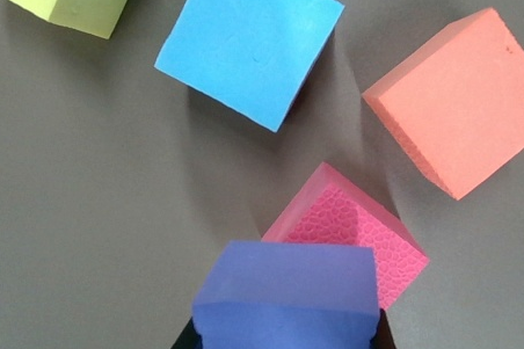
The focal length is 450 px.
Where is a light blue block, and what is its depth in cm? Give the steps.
Location: (250, 33)
Opposite edges: (187, 0), (310, 67)
Apparent size = sqrt((310 - 187)**2 + (67 - 0)**2) = 140 px
Real size ~ 5.8 cm
Depth = focal length * real size / apparent size = 450 * 5.8 / 140 = 18.6 cm
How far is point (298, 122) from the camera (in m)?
0.255
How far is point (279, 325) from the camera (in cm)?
13.3
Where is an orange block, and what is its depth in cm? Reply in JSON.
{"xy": [467, 100], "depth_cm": 19.5}
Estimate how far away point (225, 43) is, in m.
0.188
